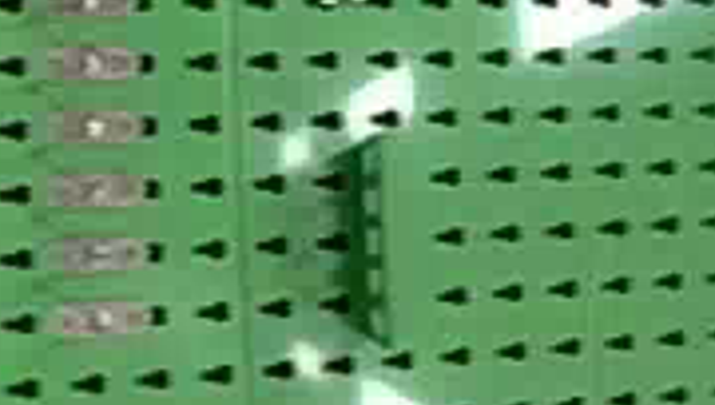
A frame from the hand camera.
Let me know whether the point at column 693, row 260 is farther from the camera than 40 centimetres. yes
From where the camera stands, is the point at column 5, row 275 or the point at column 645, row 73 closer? point at column 5, row 275
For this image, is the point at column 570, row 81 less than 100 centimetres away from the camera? yes
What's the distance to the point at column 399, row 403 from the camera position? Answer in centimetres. 70.4
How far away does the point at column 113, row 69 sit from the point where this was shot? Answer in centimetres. 65.8
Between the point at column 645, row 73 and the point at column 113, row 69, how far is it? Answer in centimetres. 45.5
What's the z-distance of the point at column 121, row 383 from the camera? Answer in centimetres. 64.9
